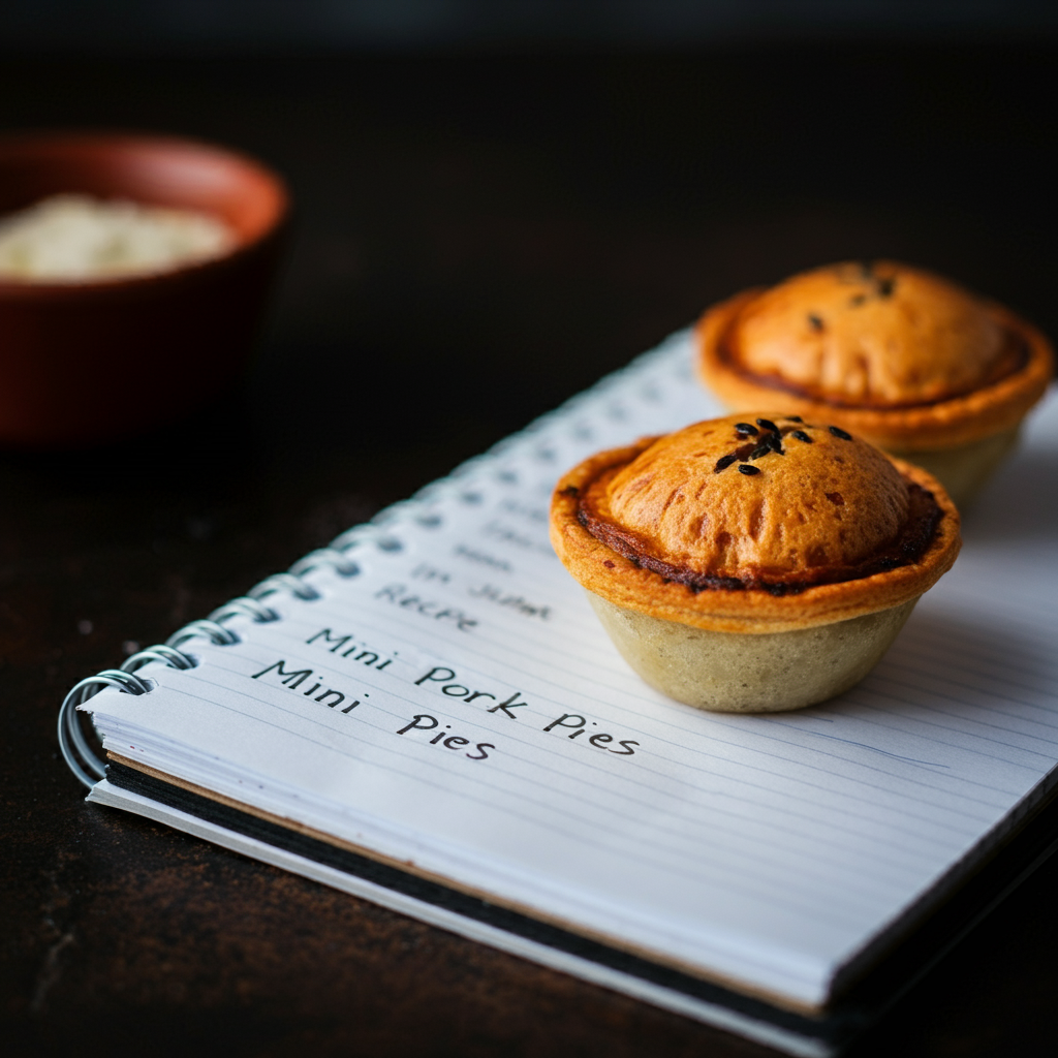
Along the camera's viewing axis, the metal wire spiral binding at pixel (252, 610) is 337 mm out.
The 3D distance between the golden pastry pie at pixel (753, 557) and the metal wire spiral binding at pixel (252, 610) comes to 90 mm.
As far as I can tell, the golden pastry pie at pixel (753, 557) is 306 mm from the camera.
The Euclidean distance from the pale pastry base at pixel (749, 658) to the pastry crimped edge at pixel (738, 602) measures 12 mm.
Weighing the surface at (740, 392) against the pastry crimped edge at pixel (738, 602) for camera distance, the nearer is the pastry crimped edge at pixel (738, 602).
From the surface at (1021, 717) to the surface at (740, 392) it is 90 mm.
